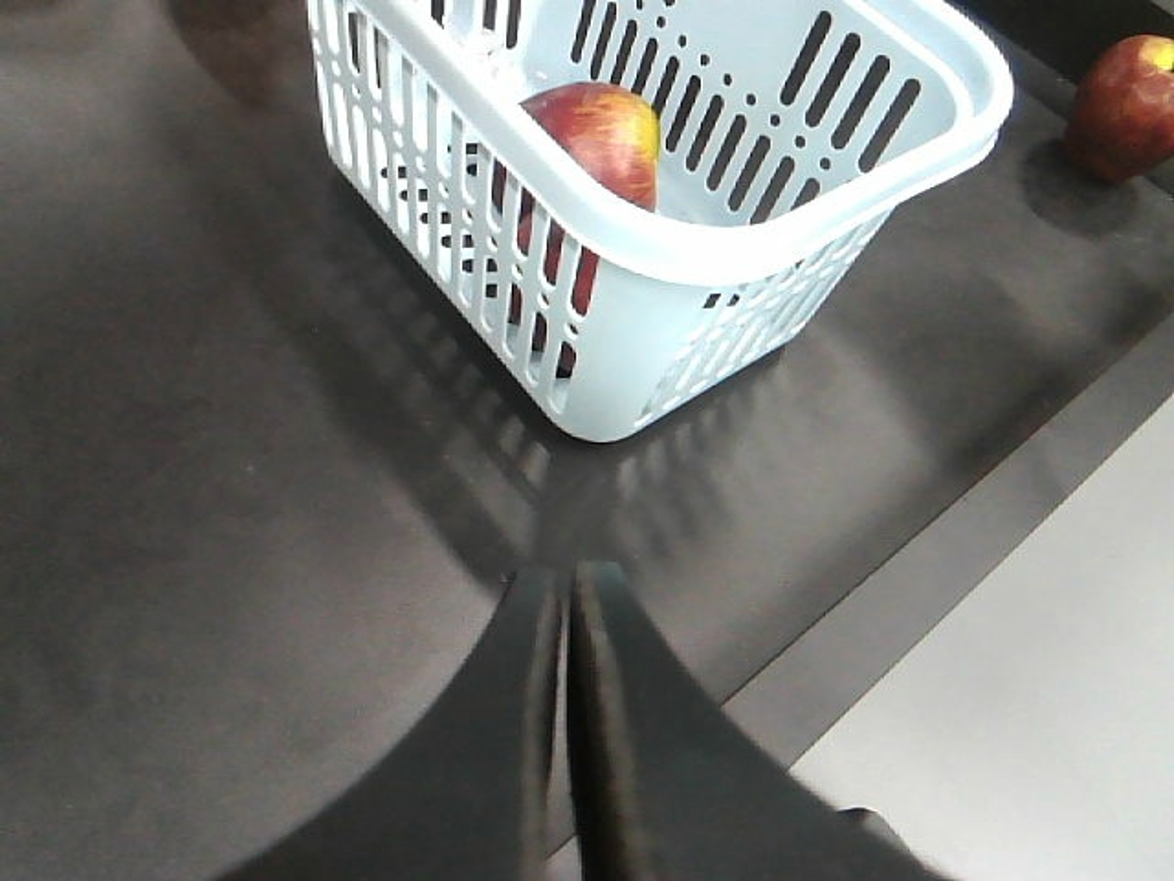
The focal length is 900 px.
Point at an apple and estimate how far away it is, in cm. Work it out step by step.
Pixel: (1119, 136)
Opposite edges: (1118, 43), (1118, 180)
Size in pixels = 180 - 43 = 137 px
Physical size: about 8.0 cm
Distance from the camera = focal length * physical size / size in pixels = 900 * 8.0 / 137 = 52.6 cm
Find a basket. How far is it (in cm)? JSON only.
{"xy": [710, 261], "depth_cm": 26.7}
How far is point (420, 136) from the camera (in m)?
0.356
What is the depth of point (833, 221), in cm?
29.0
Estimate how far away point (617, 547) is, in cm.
36.7
